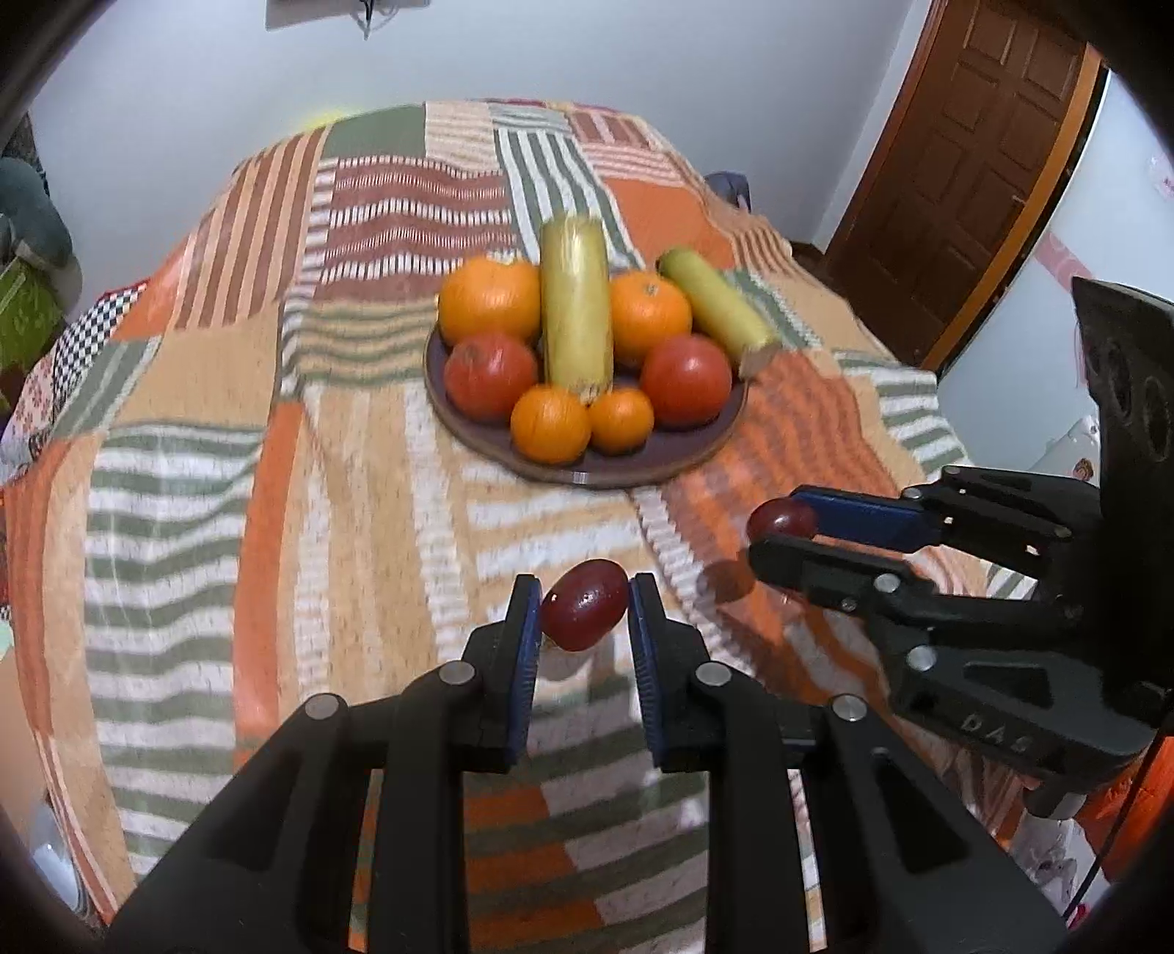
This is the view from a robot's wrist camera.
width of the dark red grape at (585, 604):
1.9 cm
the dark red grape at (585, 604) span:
2.7 cm
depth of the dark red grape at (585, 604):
11.1 cm
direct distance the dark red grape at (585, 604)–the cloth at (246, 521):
17.2 cm
